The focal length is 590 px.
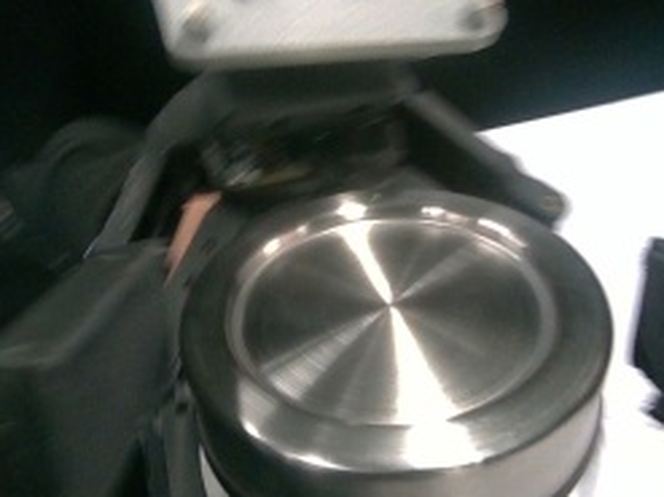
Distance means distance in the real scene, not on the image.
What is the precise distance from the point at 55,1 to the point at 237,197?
663 millimetres

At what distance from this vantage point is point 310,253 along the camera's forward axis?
94 millimetres

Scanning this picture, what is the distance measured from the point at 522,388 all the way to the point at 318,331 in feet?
0.093

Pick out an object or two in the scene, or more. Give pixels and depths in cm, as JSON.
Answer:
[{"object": "jar", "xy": [391, 331], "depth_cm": 8.2}]

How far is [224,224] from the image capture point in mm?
146

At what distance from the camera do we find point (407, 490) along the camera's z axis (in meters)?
0.065

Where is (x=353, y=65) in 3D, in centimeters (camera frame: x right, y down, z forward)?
(0.5, -3.8, 11.9)

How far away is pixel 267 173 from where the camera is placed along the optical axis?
14.5 centimetres

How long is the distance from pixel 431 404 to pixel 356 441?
0.035ft

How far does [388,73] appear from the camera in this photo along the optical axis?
0.397ft

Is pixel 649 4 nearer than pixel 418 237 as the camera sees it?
No

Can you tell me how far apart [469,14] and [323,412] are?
76mm

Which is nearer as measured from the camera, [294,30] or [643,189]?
[294,30]

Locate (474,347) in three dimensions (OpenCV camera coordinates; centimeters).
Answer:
(1.9, 1.3, 7.9)

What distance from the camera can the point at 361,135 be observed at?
14.5cm

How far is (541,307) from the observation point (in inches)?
3.23

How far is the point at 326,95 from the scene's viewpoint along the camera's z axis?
0.120m

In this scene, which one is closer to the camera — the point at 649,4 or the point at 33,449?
the point at 33,449
